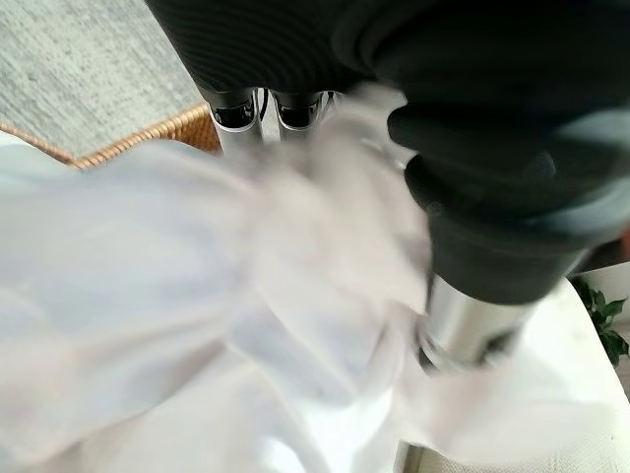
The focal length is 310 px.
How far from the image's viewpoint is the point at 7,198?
0.448 ft

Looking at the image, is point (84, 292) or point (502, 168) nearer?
point (502, 168)

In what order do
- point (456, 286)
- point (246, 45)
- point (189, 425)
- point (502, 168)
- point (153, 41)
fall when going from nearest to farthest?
point (502, 168), point (246, 45), point (456, 286), point (189, 425), point (153, 41)

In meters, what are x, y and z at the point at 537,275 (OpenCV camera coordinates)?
(0.042, 0.004, 0.059)

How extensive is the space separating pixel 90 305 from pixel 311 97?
0.430ft

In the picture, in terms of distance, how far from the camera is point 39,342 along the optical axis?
130mm

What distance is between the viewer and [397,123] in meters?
0.064

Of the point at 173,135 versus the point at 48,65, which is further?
the point at 48,65

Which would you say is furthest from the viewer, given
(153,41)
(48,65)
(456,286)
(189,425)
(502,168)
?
(153,41)

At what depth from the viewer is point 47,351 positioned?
0.421 feet

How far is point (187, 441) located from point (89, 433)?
0.036 m

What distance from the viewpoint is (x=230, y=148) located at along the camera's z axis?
13.3cm

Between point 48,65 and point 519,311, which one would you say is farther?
point 48,65

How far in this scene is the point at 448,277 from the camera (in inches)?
3.34

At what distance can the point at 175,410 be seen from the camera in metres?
0.115

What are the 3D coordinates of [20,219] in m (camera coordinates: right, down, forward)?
(-0.134, -0.015, 0.136)

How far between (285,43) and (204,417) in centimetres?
12.0

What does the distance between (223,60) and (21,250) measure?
13.8 cm

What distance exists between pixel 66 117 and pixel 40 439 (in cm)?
46.8

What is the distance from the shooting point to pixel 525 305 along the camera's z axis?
0.220 feet

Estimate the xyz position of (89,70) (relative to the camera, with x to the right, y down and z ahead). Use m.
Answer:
(-0.351, -0.278, 0.461)

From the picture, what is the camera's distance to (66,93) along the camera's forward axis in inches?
16.79

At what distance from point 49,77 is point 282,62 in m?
0.541
